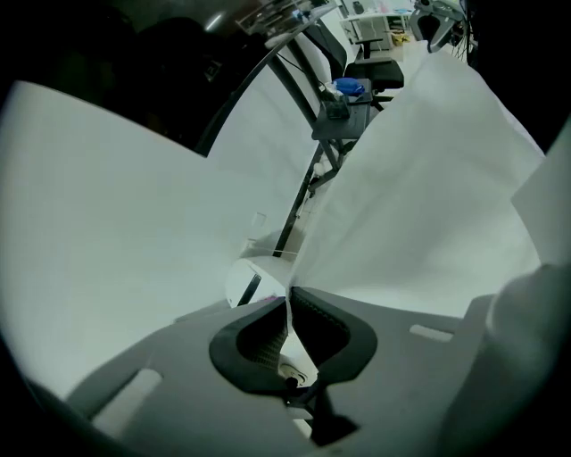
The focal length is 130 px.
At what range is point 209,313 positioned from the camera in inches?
30.50

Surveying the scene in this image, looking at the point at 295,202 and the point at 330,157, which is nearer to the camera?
the point at 330,157

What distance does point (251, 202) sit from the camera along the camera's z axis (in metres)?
0.796

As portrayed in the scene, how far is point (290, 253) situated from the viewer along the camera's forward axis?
1.153 meters

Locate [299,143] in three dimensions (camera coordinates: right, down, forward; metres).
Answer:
(0.088, -0.613, 0.923)

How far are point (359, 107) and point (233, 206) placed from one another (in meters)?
0.793

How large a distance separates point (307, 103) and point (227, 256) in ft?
3.010

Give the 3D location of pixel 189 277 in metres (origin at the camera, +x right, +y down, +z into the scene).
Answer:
(-0.534, 0.287, 0.614)

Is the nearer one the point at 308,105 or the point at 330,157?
the point at 308,105

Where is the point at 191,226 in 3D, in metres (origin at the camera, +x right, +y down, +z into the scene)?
(-0.460, 0.008, 0.566)

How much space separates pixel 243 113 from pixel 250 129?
9.3 centimetres

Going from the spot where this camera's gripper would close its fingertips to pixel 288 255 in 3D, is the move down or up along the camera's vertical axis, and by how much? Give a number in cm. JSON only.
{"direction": "down", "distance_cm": 21.9}

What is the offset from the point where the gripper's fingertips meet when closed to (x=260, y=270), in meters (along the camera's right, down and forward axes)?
(-0.153, 0.191, 0.573)

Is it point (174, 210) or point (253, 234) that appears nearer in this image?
point (174, 210)

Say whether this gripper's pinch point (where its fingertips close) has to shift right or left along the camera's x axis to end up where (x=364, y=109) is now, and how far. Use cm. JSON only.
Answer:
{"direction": "right", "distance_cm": 32.2}

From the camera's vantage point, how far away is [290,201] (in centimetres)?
106.7

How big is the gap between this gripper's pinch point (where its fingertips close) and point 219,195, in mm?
663

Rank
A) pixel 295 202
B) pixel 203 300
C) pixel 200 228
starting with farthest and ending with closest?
pixel 295 202 → pixel 203 300 → pixel 200 228

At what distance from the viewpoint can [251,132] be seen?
636mm

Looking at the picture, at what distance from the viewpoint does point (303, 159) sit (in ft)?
3.349

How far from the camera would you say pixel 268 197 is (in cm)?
89.2

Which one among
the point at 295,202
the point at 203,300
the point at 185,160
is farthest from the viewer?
the point at 295,202

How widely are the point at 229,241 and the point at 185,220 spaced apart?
0.288 metres

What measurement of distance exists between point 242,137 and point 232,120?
0.327 feet

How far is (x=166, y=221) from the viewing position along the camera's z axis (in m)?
0.468

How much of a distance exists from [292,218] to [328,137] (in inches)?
28.96

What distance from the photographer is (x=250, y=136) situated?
0.641m
